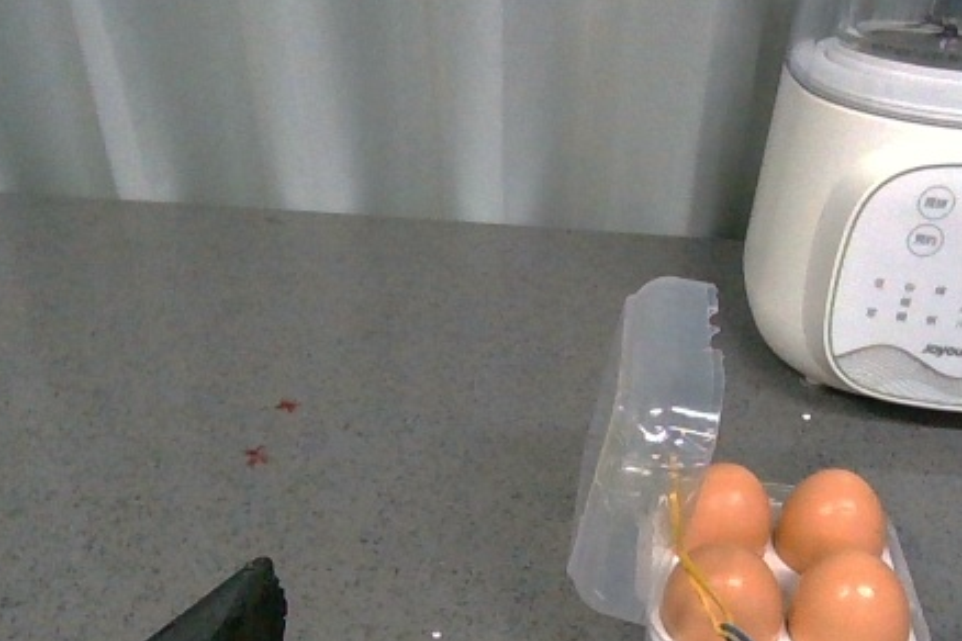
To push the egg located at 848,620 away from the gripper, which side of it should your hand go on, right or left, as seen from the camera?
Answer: left
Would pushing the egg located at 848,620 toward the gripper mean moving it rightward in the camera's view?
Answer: no
